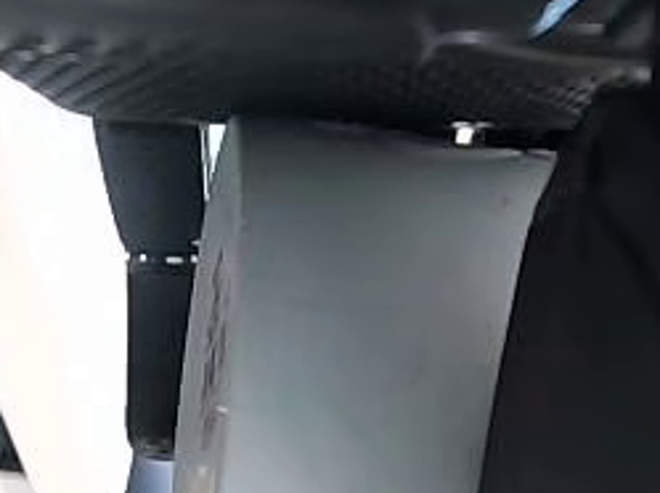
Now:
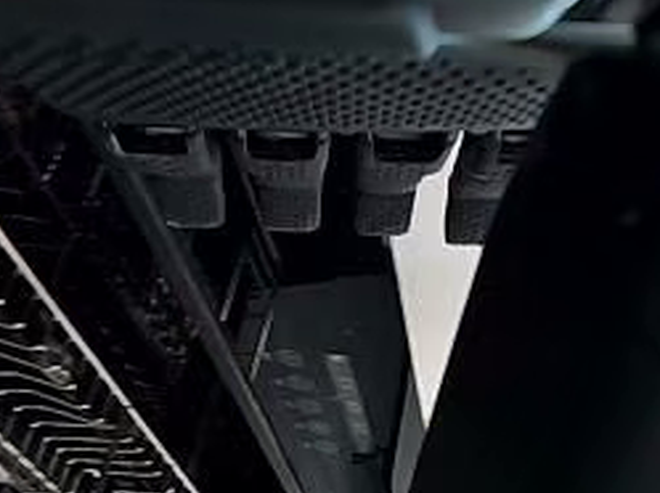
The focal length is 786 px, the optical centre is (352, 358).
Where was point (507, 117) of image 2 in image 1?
on the gripper
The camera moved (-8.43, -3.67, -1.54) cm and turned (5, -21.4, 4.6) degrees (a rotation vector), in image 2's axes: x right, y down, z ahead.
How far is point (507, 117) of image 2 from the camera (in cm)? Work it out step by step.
Same point in image 1: it moves with the camera, so can't triangulate
Depth by eye ≈ 8.3 cm
